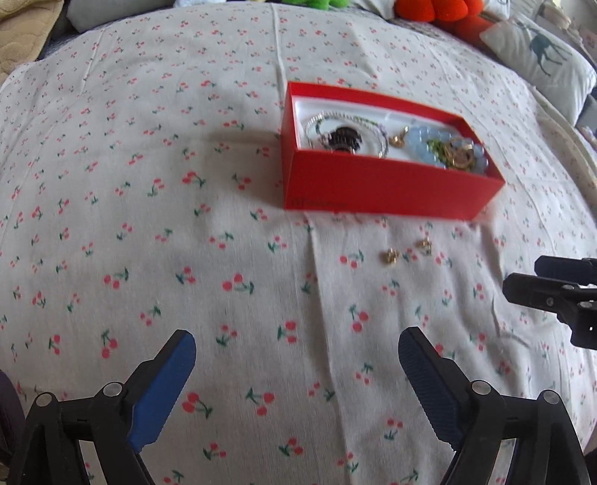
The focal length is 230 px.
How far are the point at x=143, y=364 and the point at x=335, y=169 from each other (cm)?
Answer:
14.6
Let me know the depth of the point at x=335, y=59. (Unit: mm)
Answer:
319
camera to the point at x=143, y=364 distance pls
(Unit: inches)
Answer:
3.1
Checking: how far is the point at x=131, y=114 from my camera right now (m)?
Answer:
0.225
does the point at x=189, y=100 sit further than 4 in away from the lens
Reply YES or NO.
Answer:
YES
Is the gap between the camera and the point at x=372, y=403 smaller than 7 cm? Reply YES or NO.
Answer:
NO
